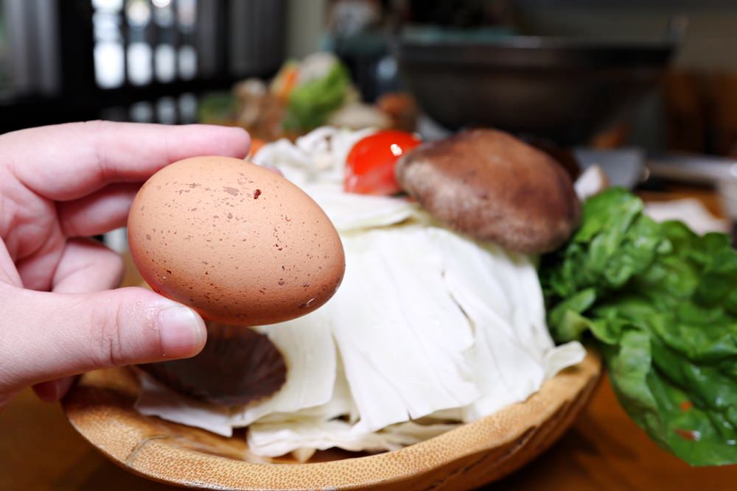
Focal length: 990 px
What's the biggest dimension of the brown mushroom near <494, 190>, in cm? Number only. 6.6
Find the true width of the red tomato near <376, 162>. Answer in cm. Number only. 3.1
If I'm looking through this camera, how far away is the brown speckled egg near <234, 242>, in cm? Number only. 28.4
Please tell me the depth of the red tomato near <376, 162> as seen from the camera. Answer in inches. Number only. 14.9
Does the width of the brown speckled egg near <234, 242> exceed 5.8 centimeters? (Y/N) N.
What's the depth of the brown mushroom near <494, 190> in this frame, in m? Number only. 0.348
